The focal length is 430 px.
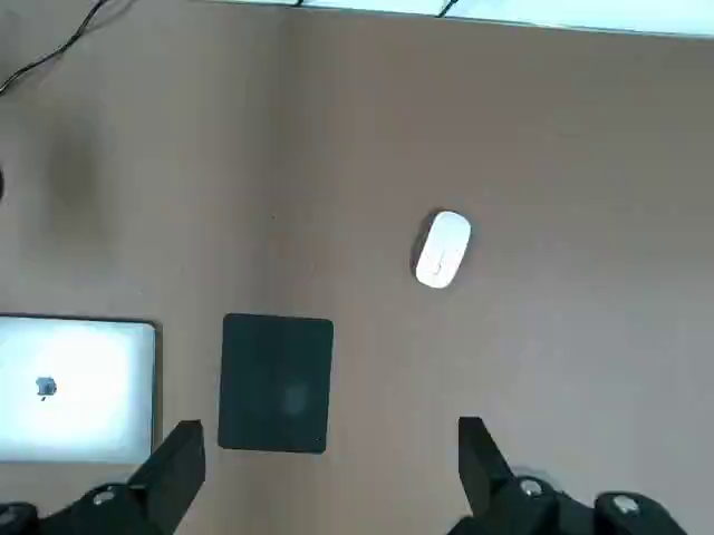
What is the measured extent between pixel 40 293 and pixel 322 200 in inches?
17.25

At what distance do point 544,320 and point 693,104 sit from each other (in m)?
0.389

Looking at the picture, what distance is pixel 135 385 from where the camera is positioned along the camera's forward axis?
633mm

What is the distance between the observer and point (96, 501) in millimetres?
93

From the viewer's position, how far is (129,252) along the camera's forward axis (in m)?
0.631

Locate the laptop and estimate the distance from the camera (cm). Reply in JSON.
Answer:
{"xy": [77, 388], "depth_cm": 63.1}

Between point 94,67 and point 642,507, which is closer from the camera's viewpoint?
point 642,507

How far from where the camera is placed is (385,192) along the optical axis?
2.085ft

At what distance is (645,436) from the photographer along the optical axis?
0.666 m

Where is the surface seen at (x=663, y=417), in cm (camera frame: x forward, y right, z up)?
(66.5, 47.3, -23.0)

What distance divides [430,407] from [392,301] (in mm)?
173

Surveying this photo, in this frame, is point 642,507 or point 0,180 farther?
point 0,180

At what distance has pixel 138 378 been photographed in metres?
0.632

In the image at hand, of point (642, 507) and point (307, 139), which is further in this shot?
point (307, 139)

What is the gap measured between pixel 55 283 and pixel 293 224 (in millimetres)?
362

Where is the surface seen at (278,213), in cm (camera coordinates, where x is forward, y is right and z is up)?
(63.3, -11.7, 8.2)

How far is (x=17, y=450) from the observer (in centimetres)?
63.6

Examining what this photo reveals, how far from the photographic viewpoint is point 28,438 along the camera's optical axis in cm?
63.5
